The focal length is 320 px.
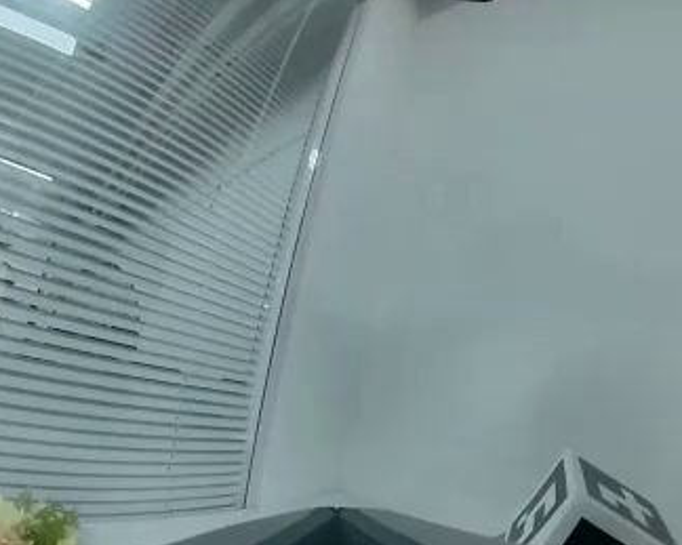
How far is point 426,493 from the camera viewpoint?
0.548 m

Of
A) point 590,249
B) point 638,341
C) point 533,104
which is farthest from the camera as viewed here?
point 533,104

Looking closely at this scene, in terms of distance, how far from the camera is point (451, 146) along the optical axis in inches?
33.54

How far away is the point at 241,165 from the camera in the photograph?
657mm

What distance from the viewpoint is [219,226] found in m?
0.602

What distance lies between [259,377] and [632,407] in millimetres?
722

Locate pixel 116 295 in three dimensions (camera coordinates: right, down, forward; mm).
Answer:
(-353, 22, 446)

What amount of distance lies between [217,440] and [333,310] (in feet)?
1.327

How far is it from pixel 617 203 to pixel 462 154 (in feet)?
1.311

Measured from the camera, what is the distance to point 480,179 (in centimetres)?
76.1

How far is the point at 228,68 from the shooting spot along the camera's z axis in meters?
0.648

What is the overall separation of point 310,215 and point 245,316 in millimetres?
303

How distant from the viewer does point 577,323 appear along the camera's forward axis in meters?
0.520

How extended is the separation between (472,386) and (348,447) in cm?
35.1

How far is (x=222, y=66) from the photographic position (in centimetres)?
63.6

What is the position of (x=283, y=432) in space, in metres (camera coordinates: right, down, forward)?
(-0.130, 0.344, 0.624)

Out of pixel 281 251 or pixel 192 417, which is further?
pixel 281 251

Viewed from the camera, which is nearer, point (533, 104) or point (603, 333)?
point (603, 333)

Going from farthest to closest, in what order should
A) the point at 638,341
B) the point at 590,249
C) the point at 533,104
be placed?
the point at 533,104 → the point at 590,249 → the point at 638,341

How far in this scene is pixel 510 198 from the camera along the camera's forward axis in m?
0.697

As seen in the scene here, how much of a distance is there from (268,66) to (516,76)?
0.675 metres

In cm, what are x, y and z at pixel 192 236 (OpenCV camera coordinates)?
(-26.7, -7.2, 55.9)

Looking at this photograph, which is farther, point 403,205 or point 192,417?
point 403,205
